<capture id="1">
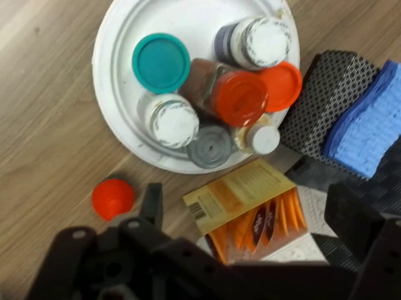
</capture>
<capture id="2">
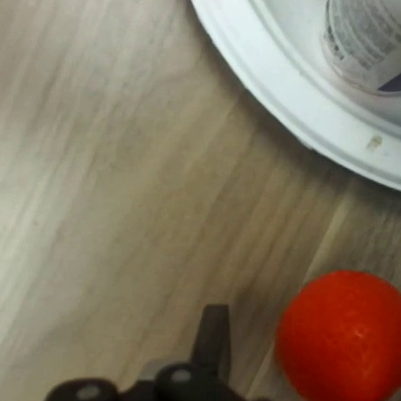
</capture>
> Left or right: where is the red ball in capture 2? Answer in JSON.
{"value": "right"}
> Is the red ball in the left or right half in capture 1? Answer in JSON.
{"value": "left"}
